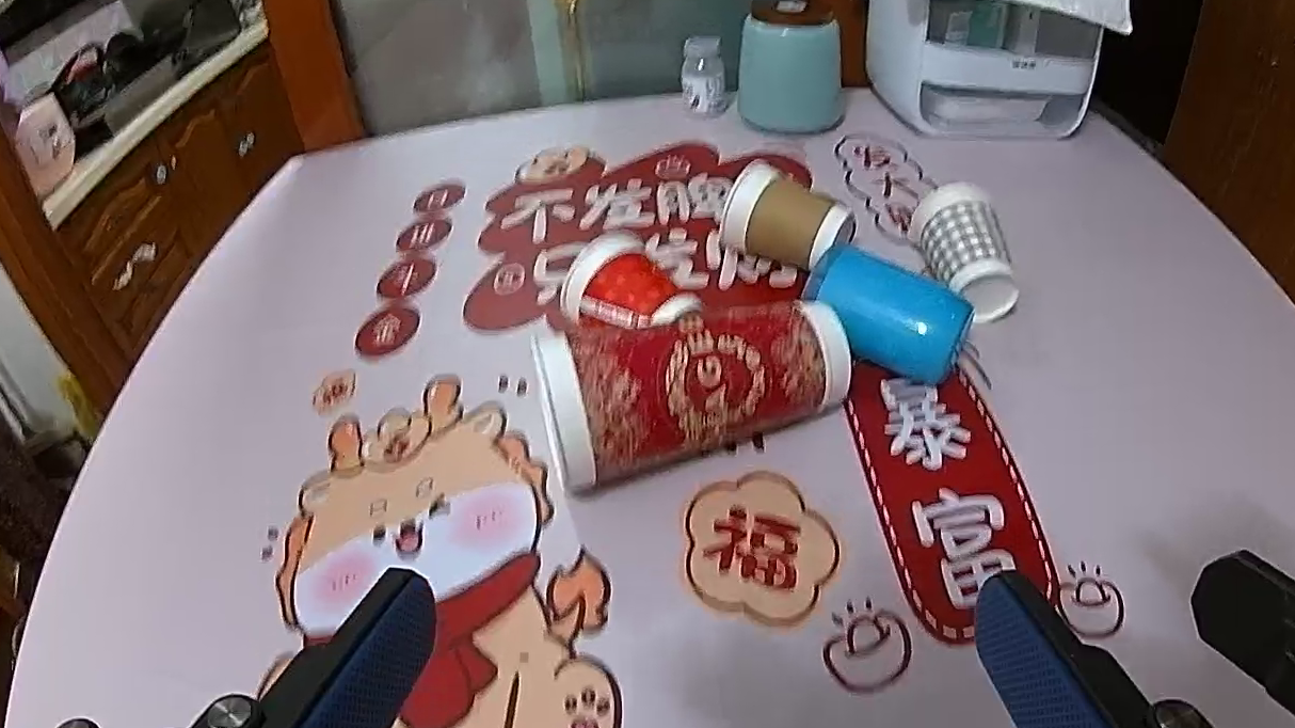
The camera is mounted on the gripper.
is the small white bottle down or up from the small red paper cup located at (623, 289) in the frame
up
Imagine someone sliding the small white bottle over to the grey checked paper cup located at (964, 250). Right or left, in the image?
right
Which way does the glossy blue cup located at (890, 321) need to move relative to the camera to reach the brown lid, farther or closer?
farther
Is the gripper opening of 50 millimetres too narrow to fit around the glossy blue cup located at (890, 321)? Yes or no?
yes
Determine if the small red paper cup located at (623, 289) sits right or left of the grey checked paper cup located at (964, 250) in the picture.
left
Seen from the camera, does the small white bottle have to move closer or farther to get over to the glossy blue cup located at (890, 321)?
closer
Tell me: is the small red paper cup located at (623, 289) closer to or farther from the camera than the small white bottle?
closer
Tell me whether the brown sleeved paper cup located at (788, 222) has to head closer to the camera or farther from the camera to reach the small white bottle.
farther
